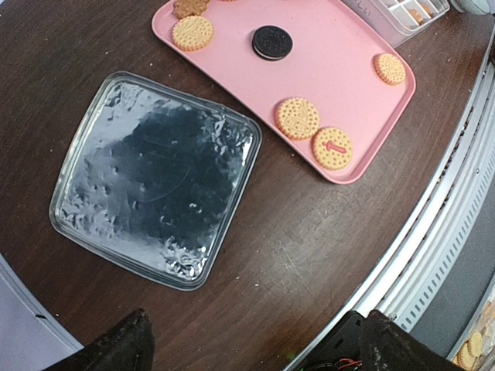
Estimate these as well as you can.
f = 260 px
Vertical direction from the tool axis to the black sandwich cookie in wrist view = Up
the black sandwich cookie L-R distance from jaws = Right: 1.7 centimeters
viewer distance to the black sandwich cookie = 26.2 centimeters
